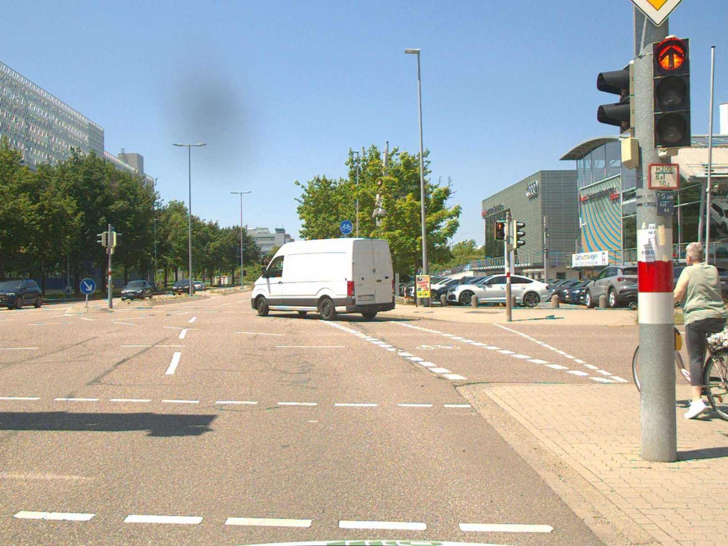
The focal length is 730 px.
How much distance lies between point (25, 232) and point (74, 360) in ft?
181

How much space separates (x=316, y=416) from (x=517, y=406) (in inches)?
90.9

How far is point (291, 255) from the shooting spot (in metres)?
24.9

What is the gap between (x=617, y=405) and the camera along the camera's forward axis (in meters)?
8.37

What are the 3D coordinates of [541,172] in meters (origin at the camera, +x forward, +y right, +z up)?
(76.17, 18.24, 9.91)

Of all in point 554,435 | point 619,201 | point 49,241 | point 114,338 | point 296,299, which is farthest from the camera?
point 49,241

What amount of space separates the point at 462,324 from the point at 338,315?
13.1 feet

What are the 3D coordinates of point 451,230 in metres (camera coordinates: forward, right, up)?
(32.67, 3.87, 1.79)

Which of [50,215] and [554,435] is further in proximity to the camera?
[50,215]

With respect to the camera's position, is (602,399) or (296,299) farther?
(296,299)

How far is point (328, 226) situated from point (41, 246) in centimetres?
3512

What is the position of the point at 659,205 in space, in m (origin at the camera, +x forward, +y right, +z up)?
(49.21, 19.55, 4.28)

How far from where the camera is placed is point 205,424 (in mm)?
7240

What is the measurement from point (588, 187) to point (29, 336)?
52.8m

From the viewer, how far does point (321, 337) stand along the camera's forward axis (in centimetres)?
1681

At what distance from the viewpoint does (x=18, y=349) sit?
14.3 metres

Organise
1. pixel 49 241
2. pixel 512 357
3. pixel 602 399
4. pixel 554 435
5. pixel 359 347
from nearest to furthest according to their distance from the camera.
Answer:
1. pixel 554 435
2. pixel 602 399
3. pixel 512 357
4. pixel 359 347
5. pixel 49 241

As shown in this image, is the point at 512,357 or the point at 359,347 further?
the point at 359,347

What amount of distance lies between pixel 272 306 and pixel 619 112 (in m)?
20.2

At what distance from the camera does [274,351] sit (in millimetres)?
13858

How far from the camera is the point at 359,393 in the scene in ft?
30.1

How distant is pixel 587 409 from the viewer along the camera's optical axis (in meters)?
8.13

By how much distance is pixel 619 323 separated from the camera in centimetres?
2154
